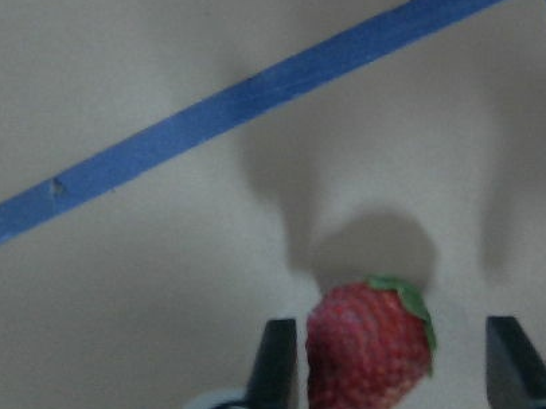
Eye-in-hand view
How should the jaws travel relative to themselves to get to the strawberry?
left: 0.2 in, up: 0.2 in and back: 0.2 in
